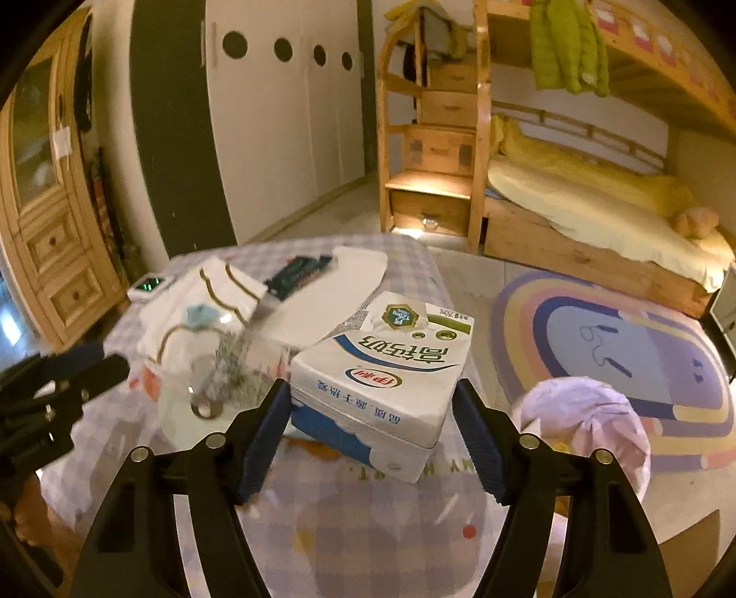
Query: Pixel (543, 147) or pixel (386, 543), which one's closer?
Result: Pixel (386, 543).
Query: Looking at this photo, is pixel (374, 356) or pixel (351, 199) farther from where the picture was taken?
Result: Pixel (351, 199).
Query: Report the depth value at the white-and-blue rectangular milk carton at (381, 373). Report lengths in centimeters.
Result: Approximately 10.5 cm.
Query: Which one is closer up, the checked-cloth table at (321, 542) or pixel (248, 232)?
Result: The checked-cloth table at (321, 542).
